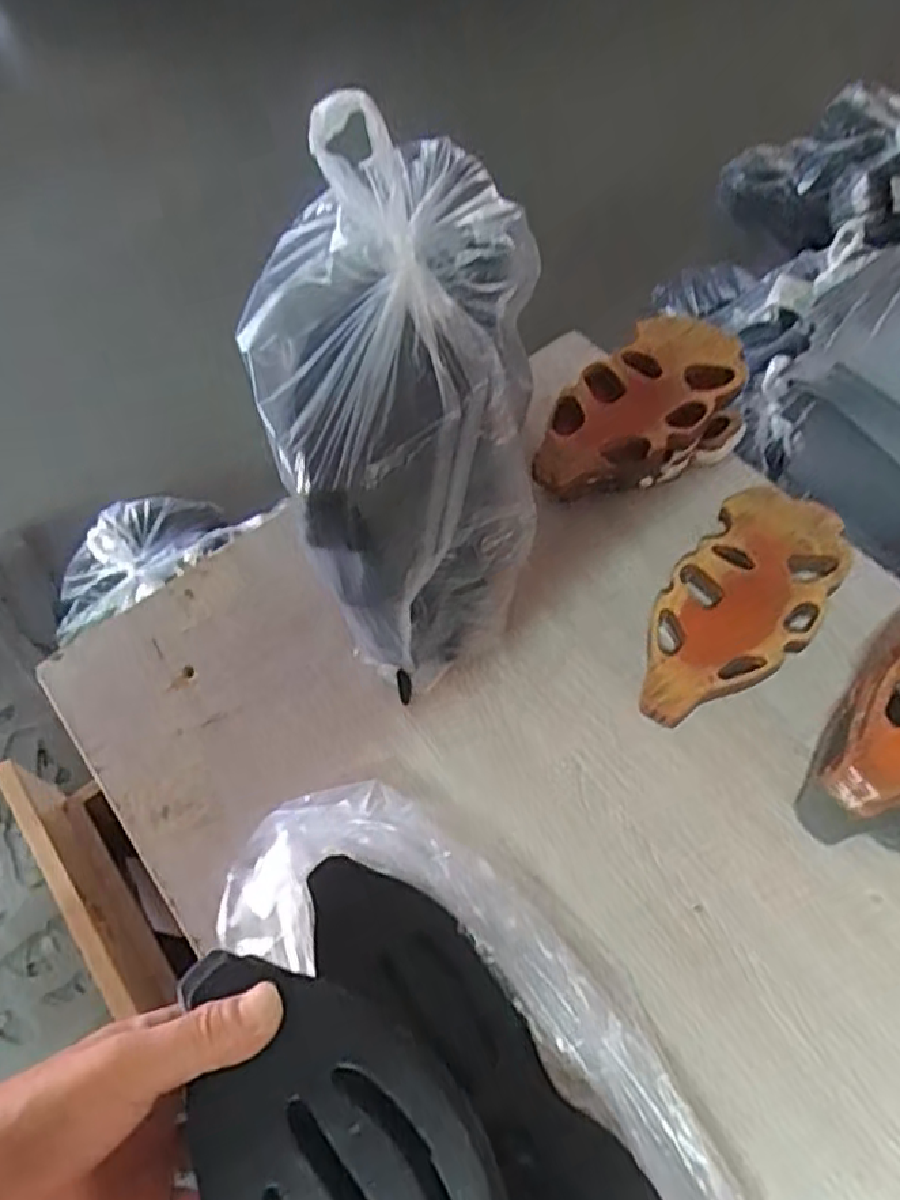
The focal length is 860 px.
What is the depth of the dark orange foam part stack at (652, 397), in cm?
72.2
